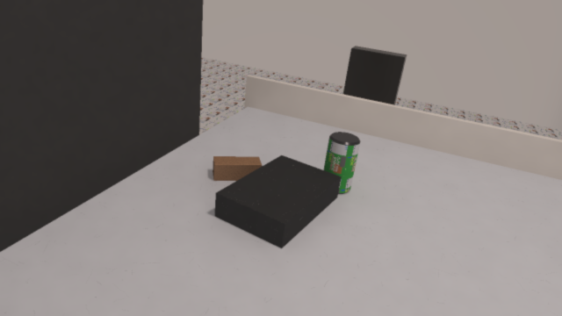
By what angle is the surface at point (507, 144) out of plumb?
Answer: About 0 deg.
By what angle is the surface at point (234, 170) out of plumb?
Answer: About 0 deg.
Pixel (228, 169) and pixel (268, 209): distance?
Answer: About 202 mm.
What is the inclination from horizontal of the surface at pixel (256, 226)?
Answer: About 90 deg.
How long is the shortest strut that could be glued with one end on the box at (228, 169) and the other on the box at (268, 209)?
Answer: About 16 mm.
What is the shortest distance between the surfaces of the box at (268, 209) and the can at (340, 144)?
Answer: About 7 mm.
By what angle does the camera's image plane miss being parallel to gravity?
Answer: About 25 deg.
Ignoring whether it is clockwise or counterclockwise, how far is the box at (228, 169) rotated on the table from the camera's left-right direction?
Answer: About 12 deg.
